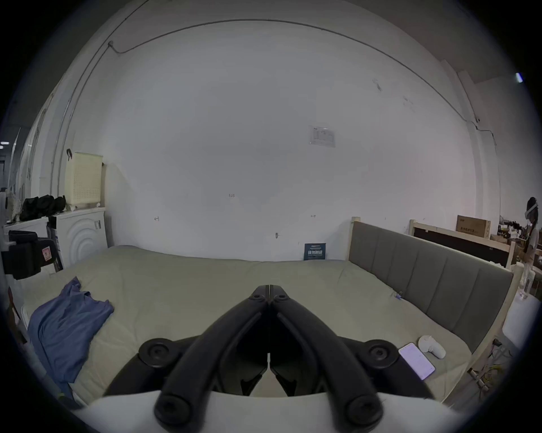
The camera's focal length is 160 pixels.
Please give distance of the spot at (364, 180) from the spot at (313, 307).
(A) 59.8 cm (B) 17.6 cm (C) 110.4 cm (D) 32.4 cm
C

Looking at this photo, what's the depth of the spot at (330, 117)?
(A) 111.5 cm (B) 176.8 cm (C) 44.3 cm (D) 70.3 cm
A

How far do you reckon the spot at (321, 181) is from the spot at (399, 187)?
(A) 41.4 cm (B) 395.5 cm (C) 186.5 cm (D) 87.9 cm
D

Taking depth into account, what's the distance between the spot at (392, 324) and the spot at (330, 117)?
(A) 267.6 cm (B) 142.4 cm
B

Camera-to-spot at (364, 180) range?
(A) 119.6 cm (B) 74.8 cm (C) 46.8 cm
A

